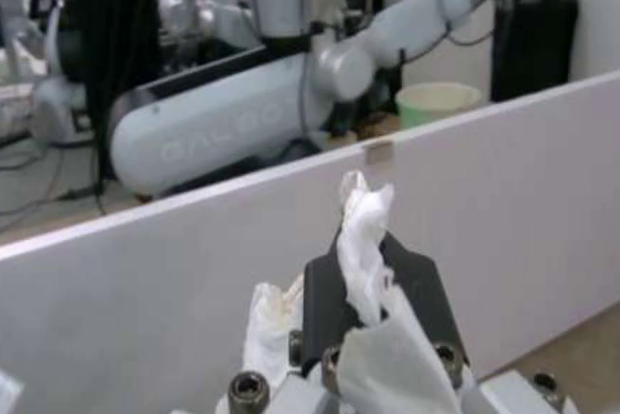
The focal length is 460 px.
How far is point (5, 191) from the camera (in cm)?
192.4
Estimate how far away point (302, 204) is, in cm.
62.0
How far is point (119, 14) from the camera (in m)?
1.64
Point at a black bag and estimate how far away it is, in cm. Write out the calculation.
Pixel: (534, 17)
Edges: (496, 8), (576, 16)
Size in the image = √((576 - 496)² + (16 - 8)²) = 80 px
Real size ≈ 23.5 cm
Depth = focal length · real size / size in the image = 460 · 23.5 / 80 = 135.1 cm
